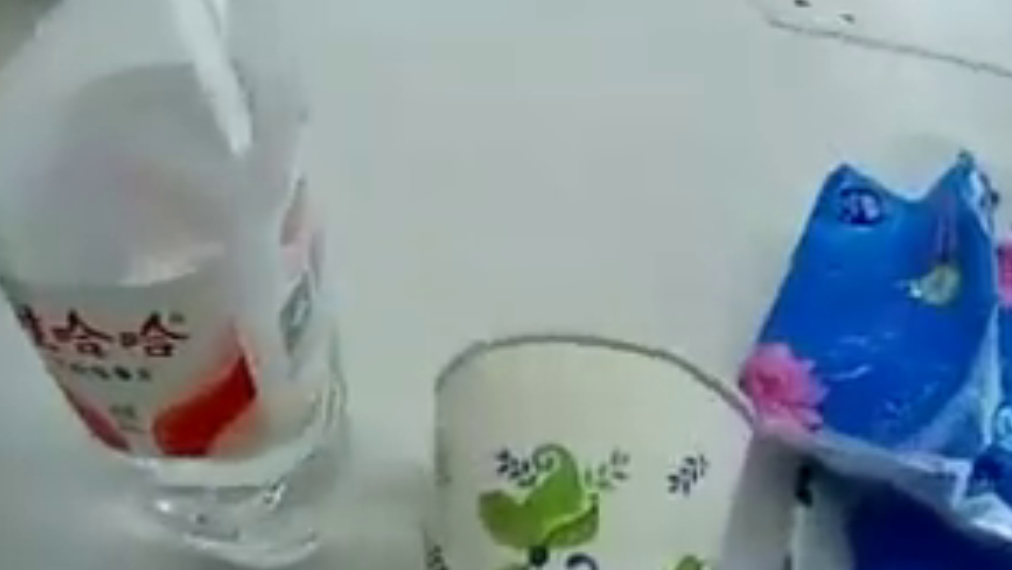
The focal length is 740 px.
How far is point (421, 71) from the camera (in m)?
0.314
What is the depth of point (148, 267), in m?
0.082
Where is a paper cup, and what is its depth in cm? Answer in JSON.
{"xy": [586, 452], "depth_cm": 13.5}
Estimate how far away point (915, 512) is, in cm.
19.3
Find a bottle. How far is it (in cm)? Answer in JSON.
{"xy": [127, 145], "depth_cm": 7.5}
